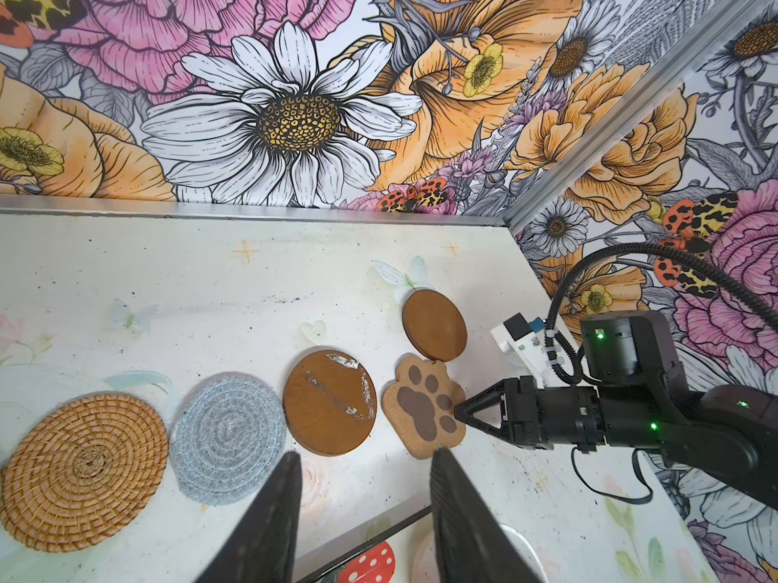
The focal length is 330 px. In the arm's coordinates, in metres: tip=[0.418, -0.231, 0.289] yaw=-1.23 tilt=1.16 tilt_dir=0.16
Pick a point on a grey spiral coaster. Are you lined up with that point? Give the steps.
Grey spiral coaster: pixel (228, 442)
Where the gripper would land if lowered straight down: (242, 530)
Gap right in the picture ≈ -0.027 m
Gap up in the picture ≈ 0.064 m
Picture right, in the arm's axes = (cos(yaw), sin(yaw)) = (cos(-1.23), sin(-1.23)) = (0.334, -0.942)
Picture up, in the arm's axes = (-sin(yaw), cos(yaw)) = (0.942, 0.334)
Move = gap right * picture right + gap up * picture up = -0.027 * (0.334, -0.942) + 0.064 * (0.942, 0.334) = (0.051, 0.047) m
Target = tip + move = (0.418, -0.231) + (0.051, 0.047) = (0.469, -0.184) m
Length of the move = sqrt(0.051^2 + 0.047^2) = 0.069 m
Lined up (within 0.02 m)? 0.069 >= 0.02, so no
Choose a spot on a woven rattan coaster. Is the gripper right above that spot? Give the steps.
Woven rattan coaster: pixel (81, 473)
Where the gripper would land if lowered straight down: (242, 530)
Gap right in the picture ≈ -0.133 m
Gap up in the picture ≈ 0.033 m
Picture right, in the arm's axes = (cos(yaw), sin(yaw)) = (cos(-1.23), sin(-1.23)) = (0.334, -0.942)
Picture up, in the arm's axes = (-sin(yaw), cos(yaw)) = (0.942, 0.334)
Move = gap right * picture right + gap up * picture up = -0.133 * (0.334, -0.942) + 0.033 * (0.942, 0.334) = (-0.013, 0.136) m
Target = tip + move = (0.418, -0.231) + (-0.013, 0.136) = (0.405, -0.095) m
Length of the move = sqrt((-0.013)^2 + 0.136^2) = 0.137 m
Lined up (within 0.02 m)? 0.137 >= 0.02, so no
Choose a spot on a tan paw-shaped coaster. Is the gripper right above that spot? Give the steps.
Tan paw-shaped coaster: pixel (420, 399)
Where the gripper would land if lowered straight down: (242, 530)
Gap right in the picture ≈ 0.192 m
Gap up in the picture ≈ 0.132 m
Picture right, in the arm's axes = (cos(yaw), sin(yaw)) = (cos(-1.23), sin(-1.23)) = (0.334, -0.942)
Picture up, in the arm's axes = (-sin(yaw), cos(yaw)) = (0.942, 0.334)
Move = gap right * picture right + gap up * picture up = 0.192 * (0.334, -0.942) + 0.132 * (0.942, 0.334) = (0.188, -0.137) m
Target = tip + move = (0.418, -0.231) + (0.188, -0.137) = (0.606, -0.368) m
Length of the move = sqrt(0.188^2 + (-0.137)^2) = 0.233 m
Lined up (within 0.02 m)? 0.233 >= 0.02, so no
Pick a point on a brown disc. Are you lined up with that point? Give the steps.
Brown disc: pixel (329, 398)
Where the gripper would land if lowered straight down: (242, 530)
Gap right in the picture ≈ 0.068 m
Gap up in the picture ≈ 0.116 m
Picture right, in the arm's axes = (cos(yaw), sin(yaw)) = (cos(-1.23), sin(-1.23)) = (0.334, -0.942)
Picture up, in the arm's axes = (-sin(yaw), cos(yaw)) = (0.942, 0.334)
Move = gap right * picture right + gap up * picture up = 0.068 * (0.334, -0.942) + 0.116 * (0.942, 0.334) = (0.132, -0.025) m
Target = tip + move = (0.418, -0.231) + (0.132, -0.025) = (0.550, -0.256) m
Length of the move = sqrt(0.132^2 + (-0.025)^2) = 0.134 m
Lined up (within 0.02 m)? 0.134 >= 0.02, so no
